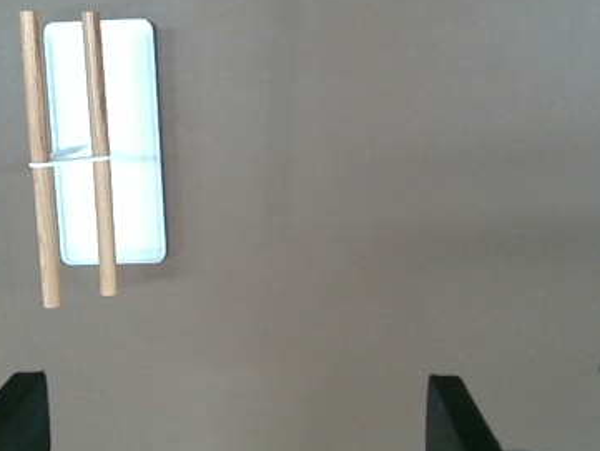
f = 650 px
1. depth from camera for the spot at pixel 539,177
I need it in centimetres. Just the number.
64.7
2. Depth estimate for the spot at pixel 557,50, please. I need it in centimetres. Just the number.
62.1
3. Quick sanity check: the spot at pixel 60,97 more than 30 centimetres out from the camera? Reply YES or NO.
YES.
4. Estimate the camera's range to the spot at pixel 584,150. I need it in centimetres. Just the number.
64.2
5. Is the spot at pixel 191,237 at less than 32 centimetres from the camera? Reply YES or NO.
NO.
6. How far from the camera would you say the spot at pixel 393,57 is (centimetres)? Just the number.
62.0
